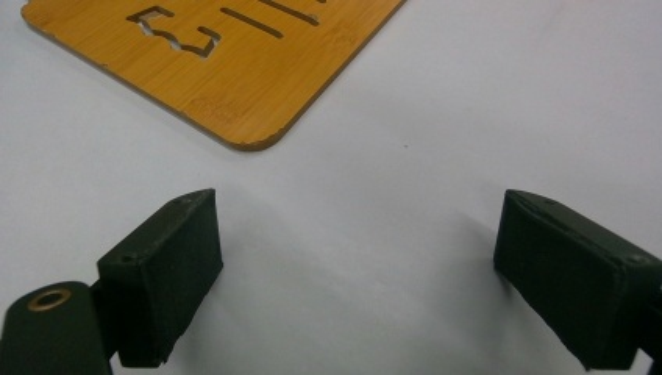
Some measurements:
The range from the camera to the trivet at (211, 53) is 13.7 centimetres.
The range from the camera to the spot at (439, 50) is 14.4 centimetres.
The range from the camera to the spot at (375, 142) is 12.1 centimetres.
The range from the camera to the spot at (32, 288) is 9.6 centimetres.
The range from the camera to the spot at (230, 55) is 13.7 centimetres.
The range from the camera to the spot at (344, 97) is 13.1 centimetres.
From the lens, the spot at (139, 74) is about 13.2 centimetres away.
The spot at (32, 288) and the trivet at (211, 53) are 10.0 centimetres apart.
